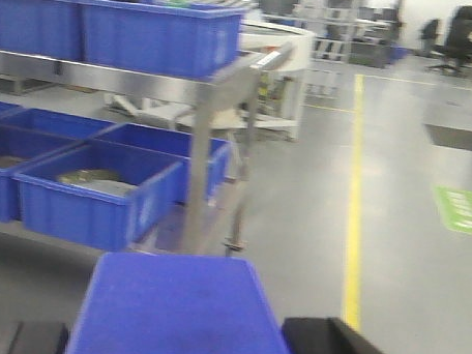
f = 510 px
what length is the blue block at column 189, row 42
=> 38 centimeters
